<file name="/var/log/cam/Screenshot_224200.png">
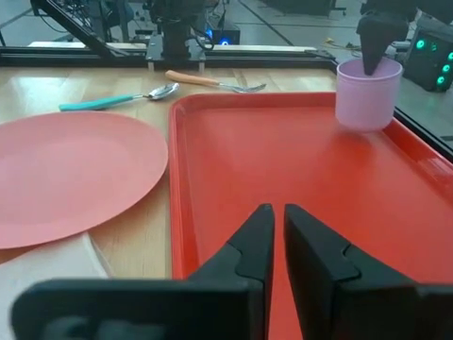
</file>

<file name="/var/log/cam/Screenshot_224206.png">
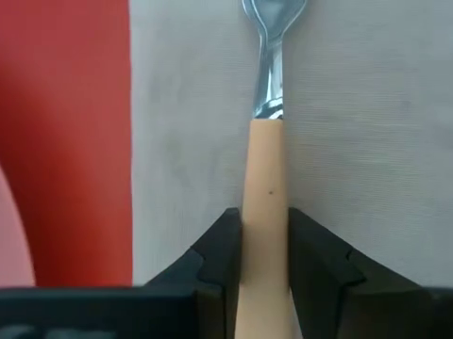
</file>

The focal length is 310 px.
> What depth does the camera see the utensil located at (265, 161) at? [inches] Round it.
around 4 in
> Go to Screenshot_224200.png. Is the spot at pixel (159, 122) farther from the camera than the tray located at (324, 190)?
yes
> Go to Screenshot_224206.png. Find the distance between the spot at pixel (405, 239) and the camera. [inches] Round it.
around 4 in
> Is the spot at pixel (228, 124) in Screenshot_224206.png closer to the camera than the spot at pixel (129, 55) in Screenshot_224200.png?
yes
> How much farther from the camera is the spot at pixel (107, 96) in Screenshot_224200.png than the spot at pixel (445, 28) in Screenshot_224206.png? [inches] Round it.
18 in
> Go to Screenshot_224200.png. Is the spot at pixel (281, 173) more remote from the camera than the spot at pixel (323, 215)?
yes
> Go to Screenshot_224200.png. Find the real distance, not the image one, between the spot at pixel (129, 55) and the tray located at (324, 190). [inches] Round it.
around 20 in
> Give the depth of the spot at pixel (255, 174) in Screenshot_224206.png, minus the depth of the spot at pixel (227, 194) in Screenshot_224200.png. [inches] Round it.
-10 in
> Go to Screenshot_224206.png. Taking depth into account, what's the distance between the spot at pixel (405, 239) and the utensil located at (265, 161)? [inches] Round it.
around 2 in
